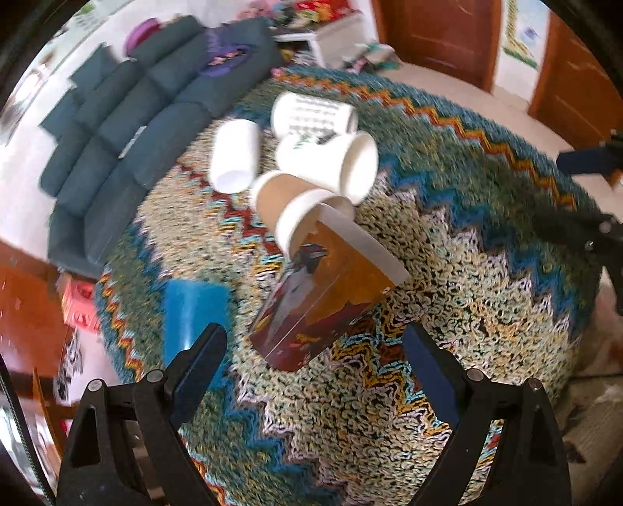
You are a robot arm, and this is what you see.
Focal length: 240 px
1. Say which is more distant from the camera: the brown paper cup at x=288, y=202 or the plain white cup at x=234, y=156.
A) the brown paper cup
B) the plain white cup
B
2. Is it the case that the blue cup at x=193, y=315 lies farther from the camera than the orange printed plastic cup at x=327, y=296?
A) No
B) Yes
B
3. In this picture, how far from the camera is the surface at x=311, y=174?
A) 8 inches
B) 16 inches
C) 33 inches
A
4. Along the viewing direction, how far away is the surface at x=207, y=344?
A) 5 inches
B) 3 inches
B
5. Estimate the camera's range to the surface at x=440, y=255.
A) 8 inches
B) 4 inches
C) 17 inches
A
